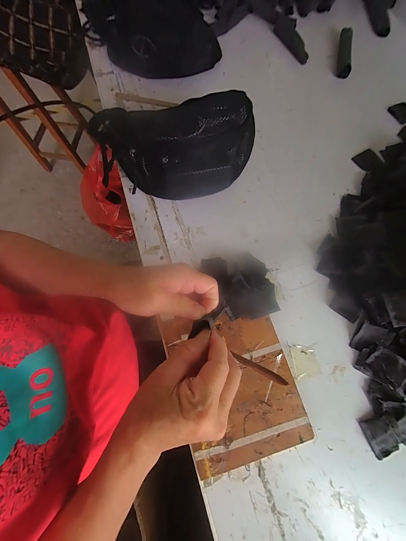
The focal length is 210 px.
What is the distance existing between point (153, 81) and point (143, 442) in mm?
711

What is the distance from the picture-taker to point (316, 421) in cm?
31.4

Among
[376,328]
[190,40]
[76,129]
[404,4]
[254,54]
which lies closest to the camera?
[376,328]

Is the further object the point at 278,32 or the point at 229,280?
the point at 278,32

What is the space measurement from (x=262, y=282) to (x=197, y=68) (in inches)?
21.42

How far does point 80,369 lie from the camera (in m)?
0.26

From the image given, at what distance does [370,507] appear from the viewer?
289 mm

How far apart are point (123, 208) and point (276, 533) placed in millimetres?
1175

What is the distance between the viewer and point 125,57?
1.747 ft

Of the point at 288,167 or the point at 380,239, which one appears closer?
the point at 380,239

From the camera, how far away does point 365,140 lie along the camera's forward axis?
459 mm

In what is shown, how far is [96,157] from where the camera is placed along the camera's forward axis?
1.08m

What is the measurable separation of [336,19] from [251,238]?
0.69m

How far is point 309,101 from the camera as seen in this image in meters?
0.49

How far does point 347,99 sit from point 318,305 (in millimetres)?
506

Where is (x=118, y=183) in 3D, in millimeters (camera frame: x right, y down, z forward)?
(-465, -479, 1132)

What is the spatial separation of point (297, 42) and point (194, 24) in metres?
0.27

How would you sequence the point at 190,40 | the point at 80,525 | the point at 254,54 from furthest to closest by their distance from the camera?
the point at 254,54, the point at 190,40, the point at 80,525

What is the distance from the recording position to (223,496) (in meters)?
0.29

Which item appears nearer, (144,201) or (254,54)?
(144,201)

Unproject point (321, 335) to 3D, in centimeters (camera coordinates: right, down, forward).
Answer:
(20.4, 11.1, 35.3)

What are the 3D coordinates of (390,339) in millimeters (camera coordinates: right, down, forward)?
(301, 111, 331)

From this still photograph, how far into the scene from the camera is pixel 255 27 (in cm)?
57.0
